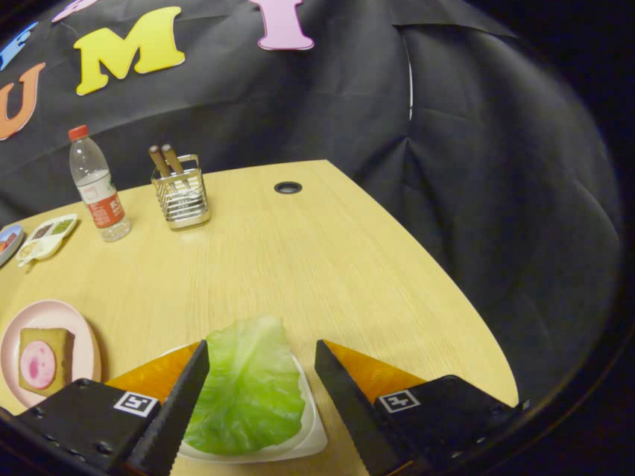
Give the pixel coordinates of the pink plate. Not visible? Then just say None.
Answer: (83, 337)
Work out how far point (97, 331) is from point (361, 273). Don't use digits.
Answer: thirty-four centimetres
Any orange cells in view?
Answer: no
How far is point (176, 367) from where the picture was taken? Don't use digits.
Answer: nine centimetres
